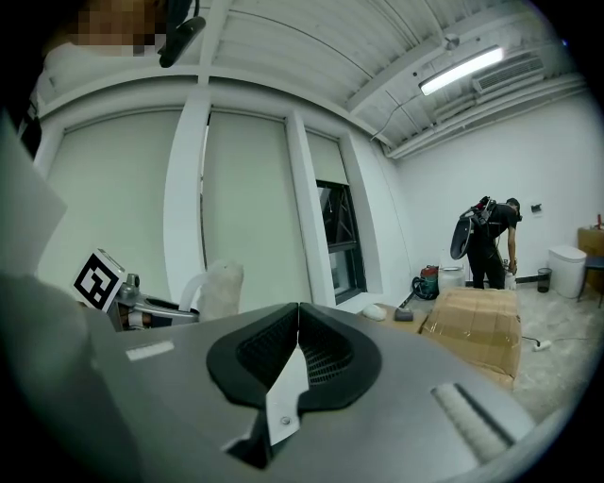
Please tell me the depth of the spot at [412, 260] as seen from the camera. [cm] 209.3
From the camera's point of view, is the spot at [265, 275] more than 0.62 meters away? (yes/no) Yes
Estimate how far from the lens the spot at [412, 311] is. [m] 0.790
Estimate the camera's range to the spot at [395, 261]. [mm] 1741
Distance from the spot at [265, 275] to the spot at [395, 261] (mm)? 1721
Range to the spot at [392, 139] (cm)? 210.5
